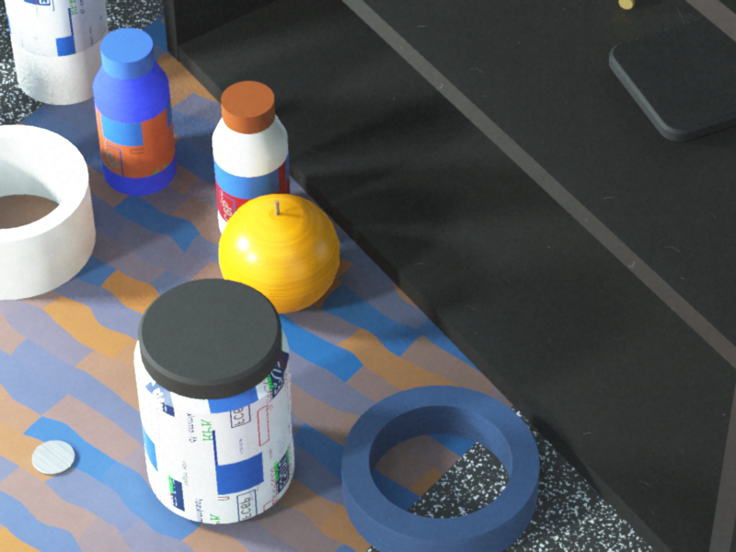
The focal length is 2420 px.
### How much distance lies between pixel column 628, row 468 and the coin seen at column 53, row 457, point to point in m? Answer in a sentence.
The estimated distance from the coin seen at column 53, row 457 to pixel column 628, row 468 is 0.31 meters.

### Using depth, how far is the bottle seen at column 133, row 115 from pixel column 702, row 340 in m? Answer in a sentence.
The bottle seen at column 133, row 115 and pixel column 702, row 340 sit about 0.35 meters from each other.

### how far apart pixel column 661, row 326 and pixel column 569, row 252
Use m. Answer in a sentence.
As the crow flies, pixel column 661, row 326 to pixel column 569, row 252 is 0.07 meters.

